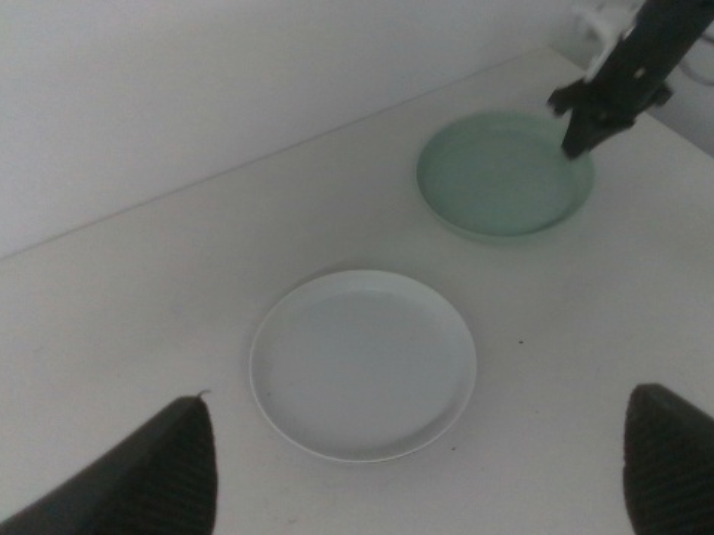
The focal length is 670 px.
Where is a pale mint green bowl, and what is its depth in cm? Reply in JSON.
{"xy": [502, 183], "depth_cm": 71.4}
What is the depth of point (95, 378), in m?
0.554
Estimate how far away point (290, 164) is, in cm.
72.4
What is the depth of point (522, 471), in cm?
52.1
